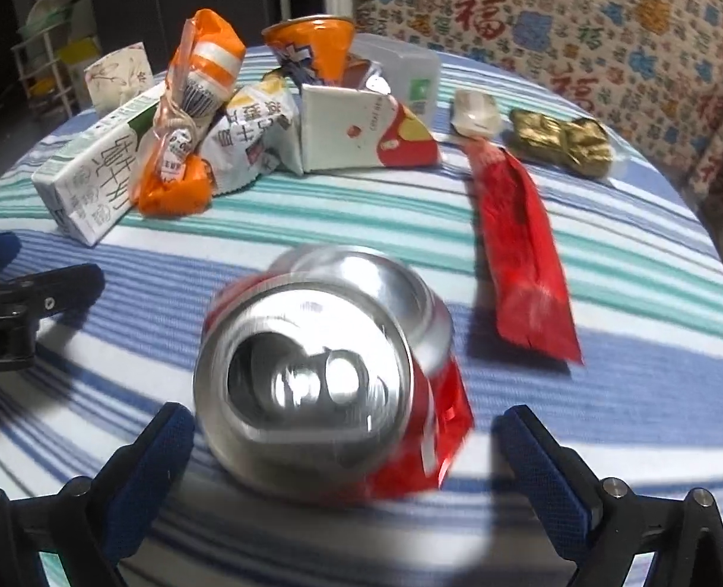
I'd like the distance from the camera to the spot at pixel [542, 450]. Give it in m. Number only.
0.076
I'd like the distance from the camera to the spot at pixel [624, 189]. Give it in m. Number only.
0.200
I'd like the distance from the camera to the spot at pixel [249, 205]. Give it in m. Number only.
0.163
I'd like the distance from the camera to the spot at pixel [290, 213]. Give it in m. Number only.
0.159
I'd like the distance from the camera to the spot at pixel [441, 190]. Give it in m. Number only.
0.175
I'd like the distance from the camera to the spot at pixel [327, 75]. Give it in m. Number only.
0.168
